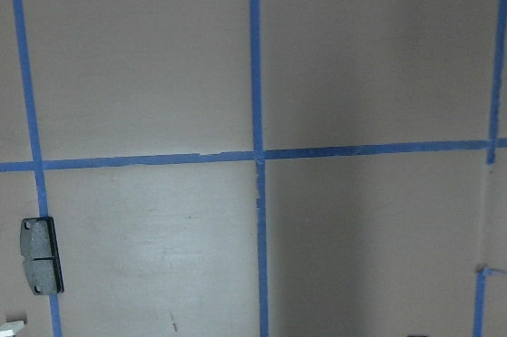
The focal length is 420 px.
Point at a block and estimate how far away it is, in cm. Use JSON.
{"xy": [43, 255], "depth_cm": 46.3}
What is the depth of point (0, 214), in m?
0.466
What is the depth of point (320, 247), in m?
0.463
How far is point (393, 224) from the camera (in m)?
0.456
